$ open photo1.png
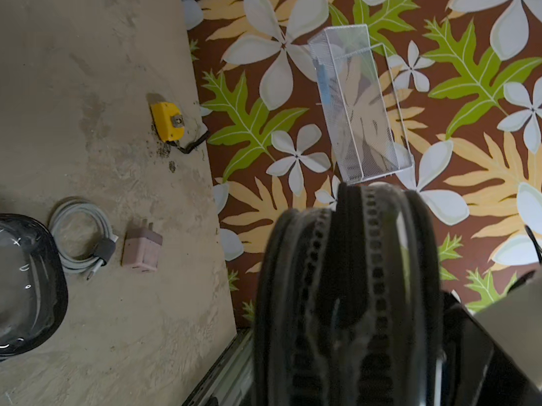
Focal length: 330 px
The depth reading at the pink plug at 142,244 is 46.1 centimetres.
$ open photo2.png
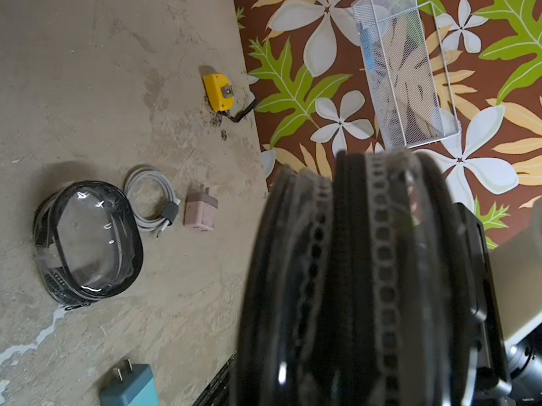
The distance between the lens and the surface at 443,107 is 62.3 centimetres.
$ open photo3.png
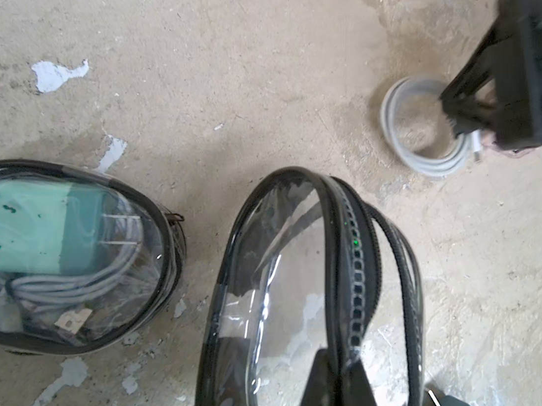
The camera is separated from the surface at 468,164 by 23.9 centimetres.
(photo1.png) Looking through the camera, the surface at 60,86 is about 40.8 centimetres away.
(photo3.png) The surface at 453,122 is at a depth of 22.0 centimetres.
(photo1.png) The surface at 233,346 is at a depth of 72.1 centimetres.
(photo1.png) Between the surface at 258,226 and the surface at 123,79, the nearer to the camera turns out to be the surface at 123,79.
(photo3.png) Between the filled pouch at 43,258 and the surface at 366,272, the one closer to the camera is the surface at 366,272.
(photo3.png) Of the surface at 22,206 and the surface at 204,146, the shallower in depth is the surface at 22,206.
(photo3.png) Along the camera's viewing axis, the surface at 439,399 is 19.3 centimetres out.
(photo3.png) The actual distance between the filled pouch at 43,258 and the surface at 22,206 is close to 2.4 centimetres.
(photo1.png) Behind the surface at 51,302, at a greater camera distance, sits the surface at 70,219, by 6.5 centimetres.
